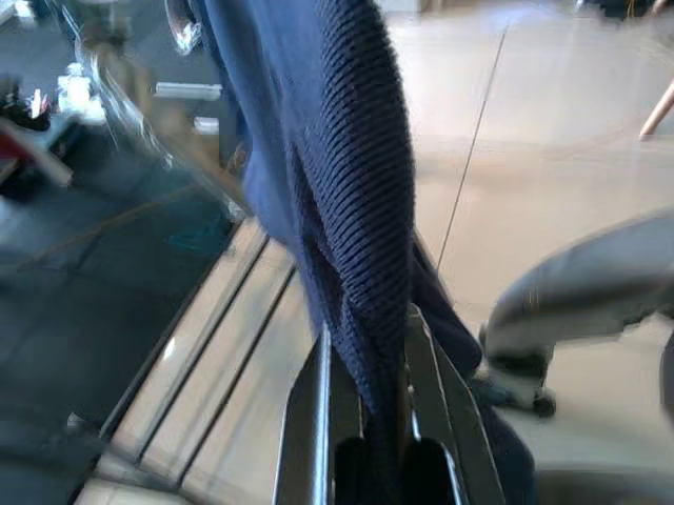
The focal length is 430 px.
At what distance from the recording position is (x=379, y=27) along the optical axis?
2.41 inches

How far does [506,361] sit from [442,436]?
66.1 cm

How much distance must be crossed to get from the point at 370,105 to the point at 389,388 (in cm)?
4.4

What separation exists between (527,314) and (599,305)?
9.9 cm

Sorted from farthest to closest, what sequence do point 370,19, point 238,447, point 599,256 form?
point 238,447, point 599,256, point 370,19

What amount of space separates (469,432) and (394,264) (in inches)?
1.11

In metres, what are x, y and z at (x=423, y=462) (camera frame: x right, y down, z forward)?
(0.013, 0.032, 0.064)

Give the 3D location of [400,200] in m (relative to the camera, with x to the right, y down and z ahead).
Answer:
(0.009, -0.007, 0.064)

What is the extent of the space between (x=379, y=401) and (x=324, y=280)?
0.023 meters

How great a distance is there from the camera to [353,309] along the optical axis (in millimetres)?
69

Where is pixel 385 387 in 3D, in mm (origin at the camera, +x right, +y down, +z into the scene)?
(7, 22, 69)

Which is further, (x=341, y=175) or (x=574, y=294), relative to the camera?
(x=574, y=294)

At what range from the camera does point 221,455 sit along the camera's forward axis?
97.0cm

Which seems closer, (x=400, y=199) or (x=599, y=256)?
(x=400, y=199)

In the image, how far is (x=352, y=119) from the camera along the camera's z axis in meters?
0.062

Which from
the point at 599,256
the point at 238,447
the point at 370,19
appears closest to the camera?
the point at 370,19

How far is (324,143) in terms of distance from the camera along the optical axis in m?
0.065

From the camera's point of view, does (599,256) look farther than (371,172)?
Yes

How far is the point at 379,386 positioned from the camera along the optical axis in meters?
0.069

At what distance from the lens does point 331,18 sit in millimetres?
63

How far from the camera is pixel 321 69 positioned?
0.211 feet

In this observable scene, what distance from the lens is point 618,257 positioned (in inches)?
16.41
